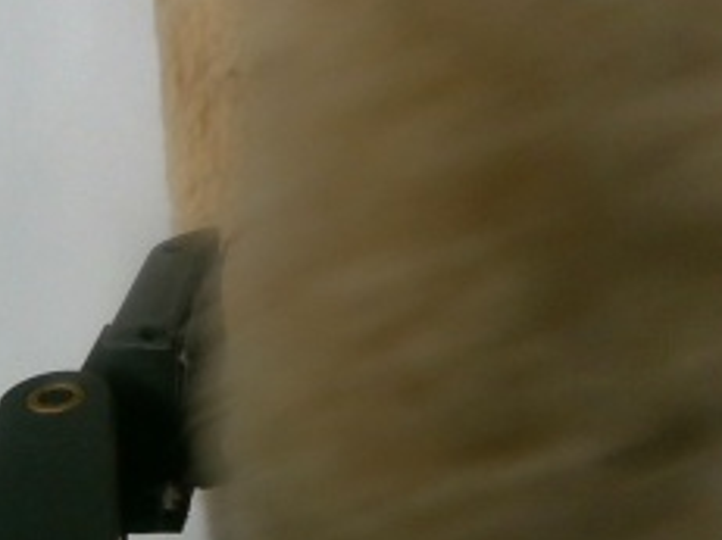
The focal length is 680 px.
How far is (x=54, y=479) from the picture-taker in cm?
5.8

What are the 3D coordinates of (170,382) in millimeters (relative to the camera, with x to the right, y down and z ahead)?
(-21, 13, 74)

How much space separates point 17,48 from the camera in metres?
0.168

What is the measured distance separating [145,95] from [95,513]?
0.131 meters

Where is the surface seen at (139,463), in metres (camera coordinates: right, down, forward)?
(-0.025, 0.022, 0.075)

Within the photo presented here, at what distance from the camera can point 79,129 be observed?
16.0 centimetres

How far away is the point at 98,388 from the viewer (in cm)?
7.1

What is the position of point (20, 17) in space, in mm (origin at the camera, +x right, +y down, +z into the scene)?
(-92, -69, 172)

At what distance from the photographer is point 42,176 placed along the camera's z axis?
156 mm

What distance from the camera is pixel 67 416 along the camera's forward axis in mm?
66

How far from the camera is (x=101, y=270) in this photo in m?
0.148

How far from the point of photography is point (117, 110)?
0.533 feet

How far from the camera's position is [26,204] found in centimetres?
15.3
